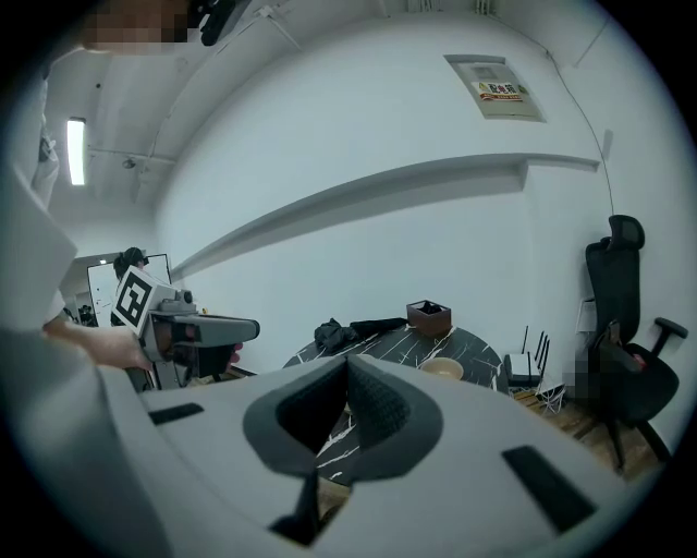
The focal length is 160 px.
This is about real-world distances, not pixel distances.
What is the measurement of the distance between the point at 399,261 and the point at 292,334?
3.081 ft

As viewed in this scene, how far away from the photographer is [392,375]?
74 mm

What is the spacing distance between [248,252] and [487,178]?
1689mm

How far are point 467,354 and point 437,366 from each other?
15.0 cm

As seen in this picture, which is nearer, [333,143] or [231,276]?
[333,143]

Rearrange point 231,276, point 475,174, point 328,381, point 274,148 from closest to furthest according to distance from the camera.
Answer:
1. point 328,381
2. point 475,174
3. point 274,148
4. point 231,276

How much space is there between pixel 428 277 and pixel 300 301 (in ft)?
2.739

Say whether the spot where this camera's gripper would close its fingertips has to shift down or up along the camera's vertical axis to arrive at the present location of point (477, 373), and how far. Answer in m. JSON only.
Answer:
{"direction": "down", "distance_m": 0.231}

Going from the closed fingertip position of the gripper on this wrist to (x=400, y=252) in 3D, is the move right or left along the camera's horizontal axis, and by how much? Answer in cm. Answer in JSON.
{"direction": "right", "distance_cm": 28.0}

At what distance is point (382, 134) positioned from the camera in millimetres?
638

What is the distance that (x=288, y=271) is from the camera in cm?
111.0

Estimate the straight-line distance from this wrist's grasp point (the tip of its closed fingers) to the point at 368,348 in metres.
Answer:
0.614

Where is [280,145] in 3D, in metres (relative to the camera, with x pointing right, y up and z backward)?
(-0.431, 0.824, -0.827)

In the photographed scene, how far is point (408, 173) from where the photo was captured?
712 millimetres

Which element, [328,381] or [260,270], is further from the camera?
[260,270]

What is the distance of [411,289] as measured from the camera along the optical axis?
0.864 metres

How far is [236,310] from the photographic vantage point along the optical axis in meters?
1.392

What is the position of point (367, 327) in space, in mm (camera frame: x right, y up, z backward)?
(88, -244, -766)

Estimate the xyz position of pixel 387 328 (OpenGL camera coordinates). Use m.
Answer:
(0.189, -0.258, -0.787)

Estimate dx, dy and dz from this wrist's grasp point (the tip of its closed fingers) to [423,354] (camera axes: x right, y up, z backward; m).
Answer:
(0.276, -0.231, -0.430)

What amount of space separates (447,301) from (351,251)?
1.981 feet

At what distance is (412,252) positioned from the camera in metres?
0.833

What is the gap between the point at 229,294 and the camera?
4.601 feet

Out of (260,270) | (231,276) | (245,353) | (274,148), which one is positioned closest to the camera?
(274,148)

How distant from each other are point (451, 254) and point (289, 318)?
1146 mm

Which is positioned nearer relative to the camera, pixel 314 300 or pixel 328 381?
pixel 328 381

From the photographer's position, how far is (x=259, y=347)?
4.474 ft
